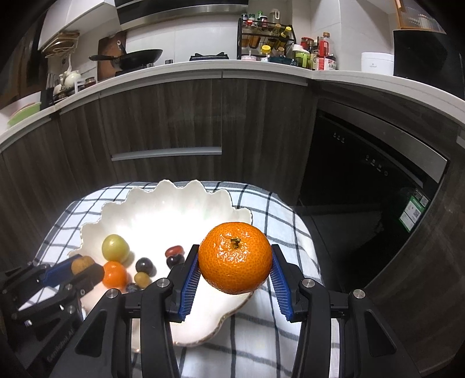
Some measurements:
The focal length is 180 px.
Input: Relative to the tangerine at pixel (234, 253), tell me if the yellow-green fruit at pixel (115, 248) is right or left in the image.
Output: left
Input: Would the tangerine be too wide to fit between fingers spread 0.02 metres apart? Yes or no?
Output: yes
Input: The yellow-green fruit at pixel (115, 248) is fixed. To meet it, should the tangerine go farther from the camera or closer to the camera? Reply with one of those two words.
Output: farther
